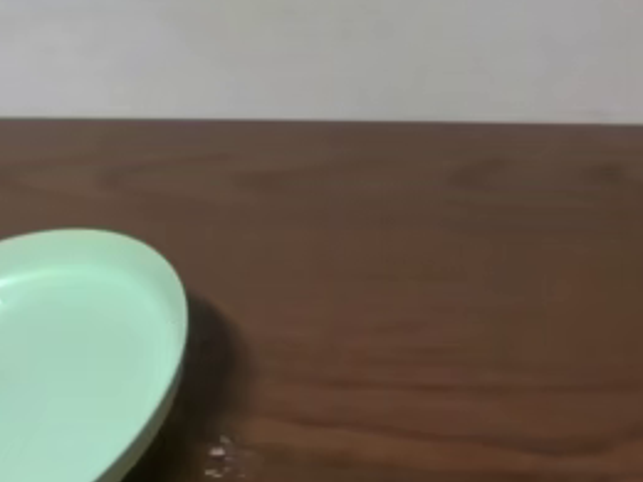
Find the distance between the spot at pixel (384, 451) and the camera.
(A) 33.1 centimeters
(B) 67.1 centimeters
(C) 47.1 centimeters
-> A
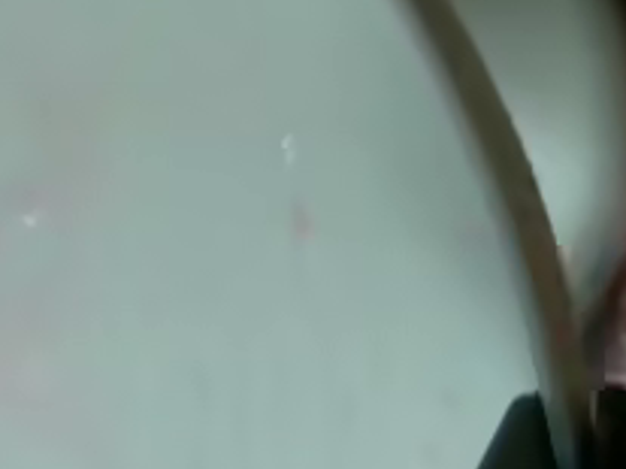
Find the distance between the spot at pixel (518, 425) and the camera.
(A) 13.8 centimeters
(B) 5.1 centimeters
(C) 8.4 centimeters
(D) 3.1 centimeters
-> C
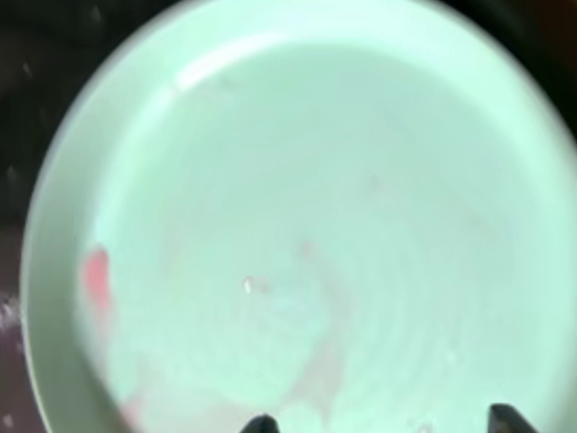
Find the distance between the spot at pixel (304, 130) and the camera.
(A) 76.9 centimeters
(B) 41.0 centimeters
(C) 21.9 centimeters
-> C
